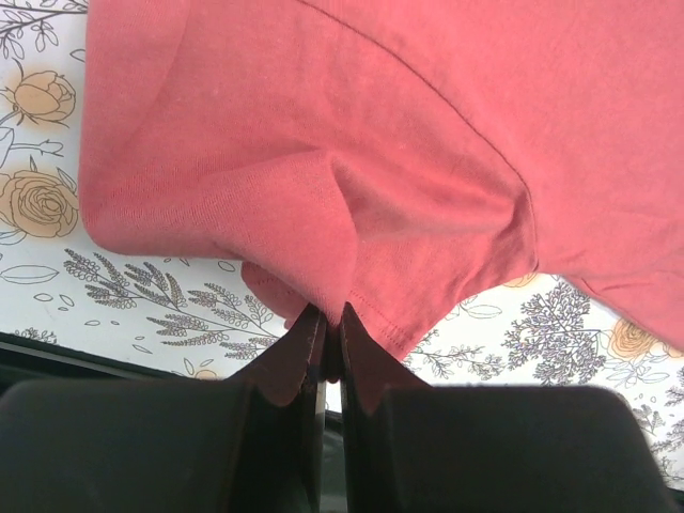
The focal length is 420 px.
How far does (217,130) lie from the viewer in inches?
6.21

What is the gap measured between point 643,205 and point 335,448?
21.0cm

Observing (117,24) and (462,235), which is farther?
(462,235)

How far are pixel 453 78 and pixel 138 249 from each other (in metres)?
0.14

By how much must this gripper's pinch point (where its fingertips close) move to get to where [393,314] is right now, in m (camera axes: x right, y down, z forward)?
(0.030, 0.008, 0.051)

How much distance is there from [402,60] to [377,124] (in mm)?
25

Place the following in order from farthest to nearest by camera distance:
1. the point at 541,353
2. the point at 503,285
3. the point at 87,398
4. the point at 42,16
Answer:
the point at 541,353, the point at 503,285, the point at 42,16, the point at 87,398

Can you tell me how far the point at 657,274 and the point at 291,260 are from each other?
8.57 inches

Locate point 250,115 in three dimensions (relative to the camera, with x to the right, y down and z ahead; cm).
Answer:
(-3.1, -5.5, 15.8)

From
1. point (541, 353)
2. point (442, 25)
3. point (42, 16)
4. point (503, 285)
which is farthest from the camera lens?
point (541, 353)

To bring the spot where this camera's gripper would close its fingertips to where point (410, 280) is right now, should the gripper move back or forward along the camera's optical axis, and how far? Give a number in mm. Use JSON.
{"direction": "forward", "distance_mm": 47}

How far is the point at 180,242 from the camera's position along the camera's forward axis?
0.15 m

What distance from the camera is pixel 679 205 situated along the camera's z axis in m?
0.22

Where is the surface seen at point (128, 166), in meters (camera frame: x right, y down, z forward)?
(-0.075, -0.035, 0.153)

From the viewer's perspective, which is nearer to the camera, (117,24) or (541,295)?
(117,24)

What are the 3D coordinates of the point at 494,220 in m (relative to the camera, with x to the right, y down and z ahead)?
(0.073, -0.018, 0.190)

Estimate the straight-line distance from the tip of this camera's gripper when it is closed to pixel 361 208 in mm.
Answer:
48

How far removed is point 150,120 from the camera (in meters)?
0.15

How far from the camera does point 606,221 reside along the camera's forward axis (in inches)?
8.26

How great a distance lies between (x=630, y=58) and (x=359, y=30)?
120mm

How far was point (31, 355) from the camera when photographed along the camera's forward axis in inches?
7.21

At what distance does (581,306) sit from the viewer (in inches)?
9.16

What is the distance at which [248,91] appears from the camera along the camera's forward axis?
15.4 centimetres

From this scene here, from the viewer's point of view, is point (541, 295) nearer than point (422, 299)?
No

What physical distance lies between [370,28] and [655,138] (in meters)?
0.15

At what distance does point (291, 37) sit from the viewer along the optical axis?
14.9 cm

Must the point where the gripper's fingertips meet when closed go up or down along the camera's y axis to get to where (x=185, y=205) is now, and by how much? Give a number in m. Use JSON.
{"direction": "up", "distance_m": 0.037}
